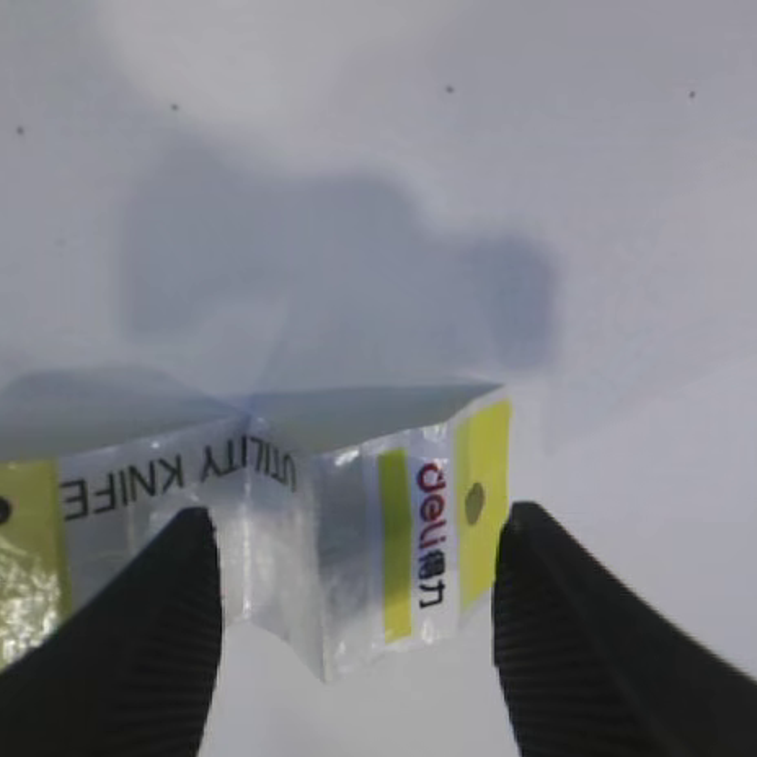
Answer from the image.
At what distance from the camera does the crumpled yellow-and-white waste paper wrapper located at (328, 522) appear?
122 millimetres

My fingers vs the crumpled yellow-and-white waste paper wrapper located at (328, 522): how far apart, left to right?
4 millimetres to the left

